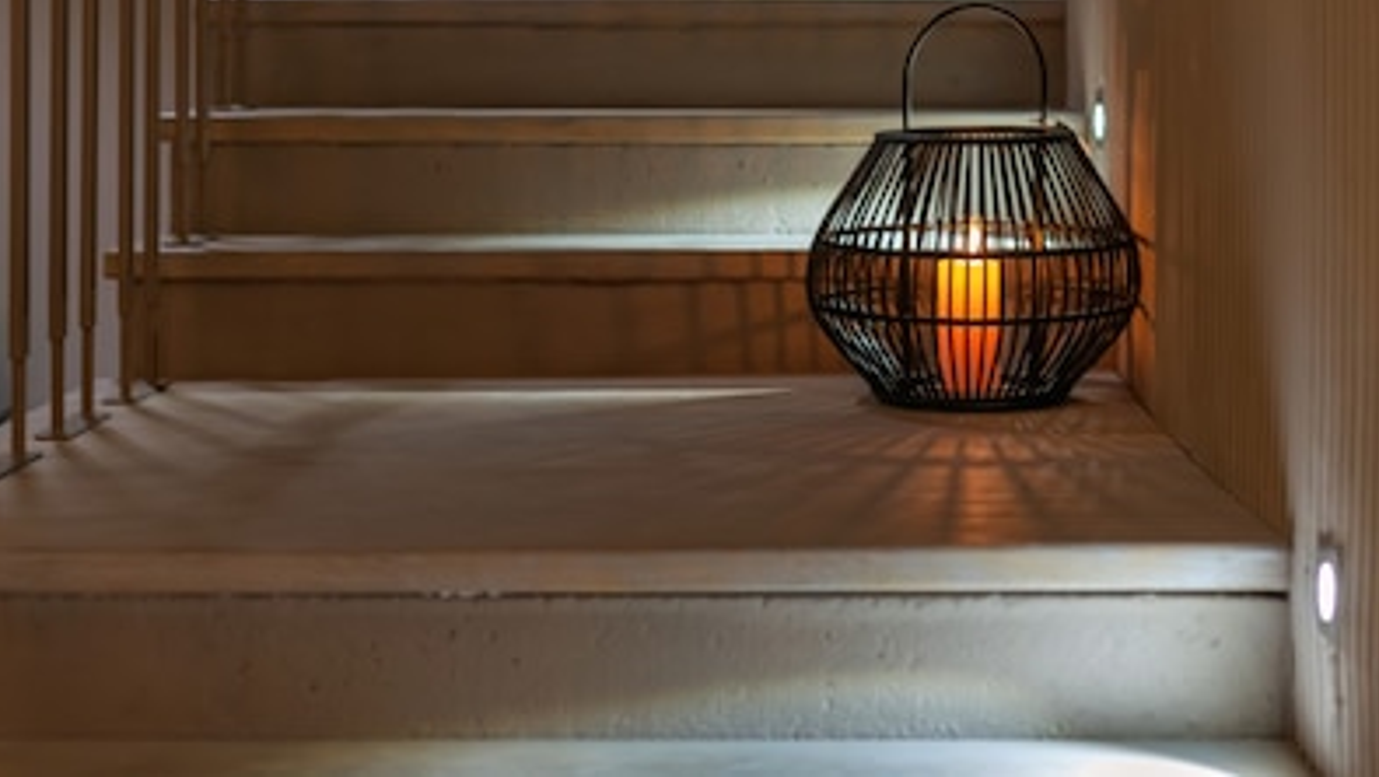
between the glowing candle inside lantern at (x=967, y=320) and the stair riser at (x=558, y=670) which is further from camera The glowing candle inside lantern, it's more distant.
Is the black wicker lantern at (x=974, y=260) out past 6 meters from the camera? (yes/no) no
the depth at the stair tread at (x=586, y=502)? Close to 2.86 meters.
How far from the camera would you say the spot at (x=729, y=222) is? 3.74 meters.
Estimate the camera's range to the spot at (x=246, y=341). Estimated at 3.55 meters.
